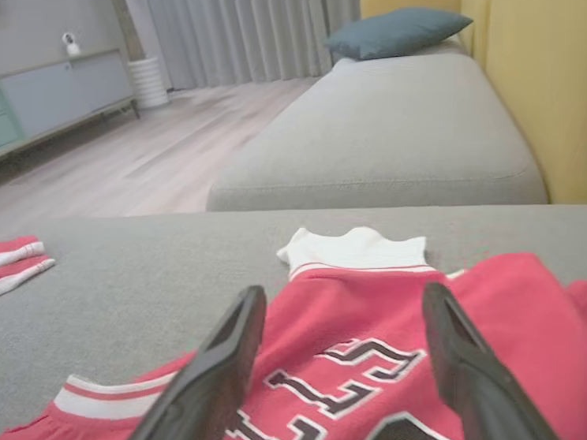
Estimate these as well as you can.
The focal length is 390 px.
* **camera-to-pixel (289, 30) distance (metres):** 3.68
* **camera range to pixel (199, 91) (metres):** 4.01
* **range pixel (83, 125) to pixel (211, 39) (metres):** 1.47
* **lens-to-pixel (293, 284) distance (metres):** 0.25
* **depth offset pixel (71, 171) relative to pixel (376, 84) (metres):** 1.18
* **range to pixel (83, 125) (metres):** 3.25
* **pixel (211, 39) depth (metres):** 3.96
